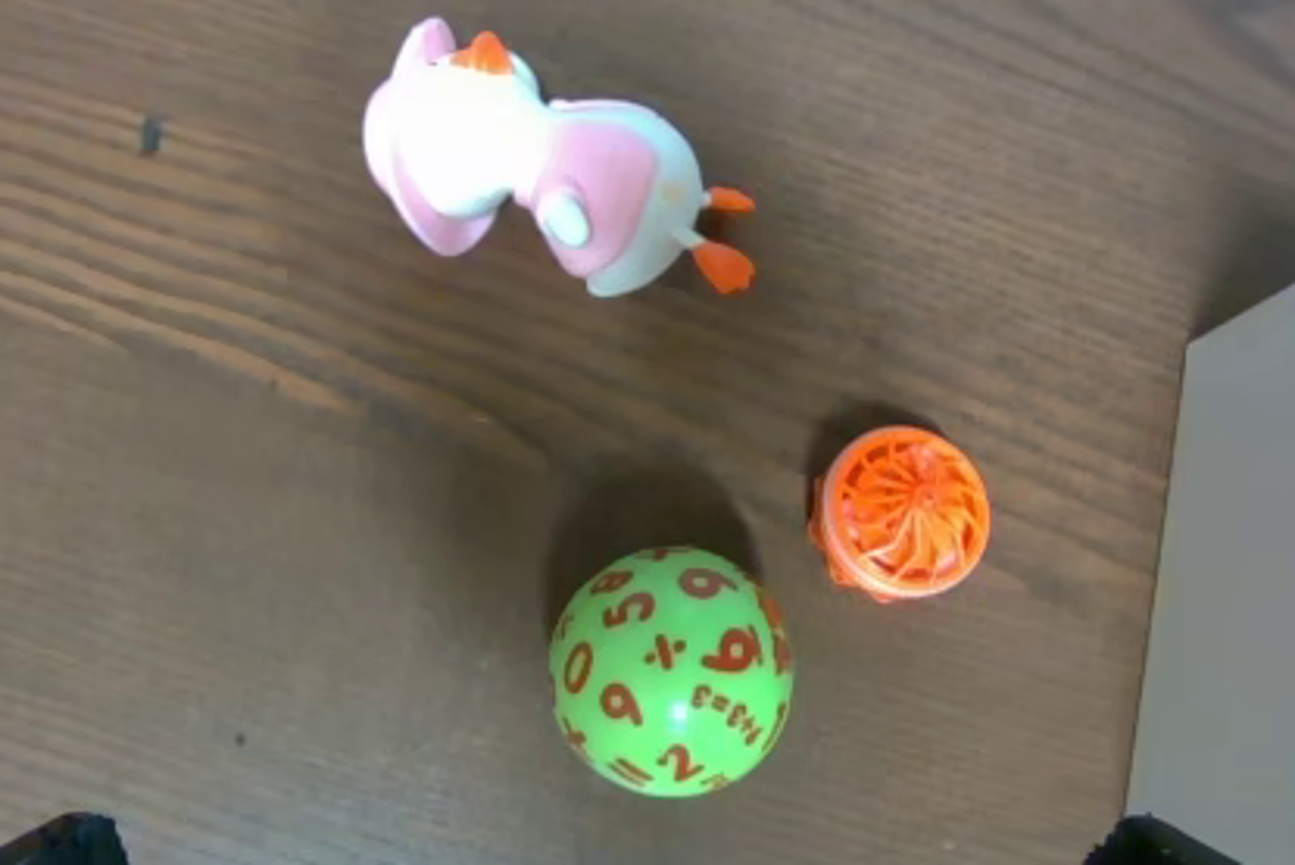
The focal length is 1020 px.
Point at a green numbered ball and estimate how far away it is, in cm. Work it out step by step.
Pixel: (672, 663)
Edge pixels: (670, 548), (670, 794)
Apparent span = 794 − 548 = 246 px
Physical span ≈ 6.2 cm
Depth = focal length × physical span ÷ apparent span = 1020 × 6.2 ÷ 246 = 25.7 cm
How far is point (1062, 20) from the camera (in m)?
0.380
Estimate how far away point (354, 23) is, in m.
0.347
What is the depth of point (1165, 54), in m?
0.382
